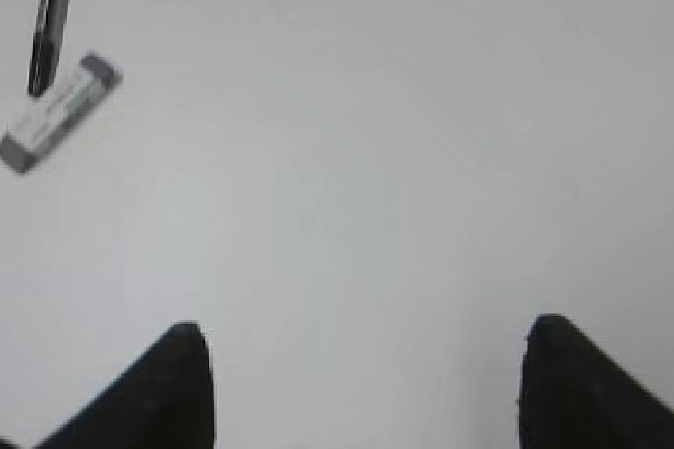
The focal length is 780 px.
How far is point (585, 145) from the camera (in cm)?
34.7
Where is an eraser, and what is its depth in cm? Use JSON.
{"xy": [65, 105], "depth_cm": 34.0}
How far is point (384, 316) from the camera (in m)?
0.328
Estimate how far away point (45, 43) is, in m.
0.349
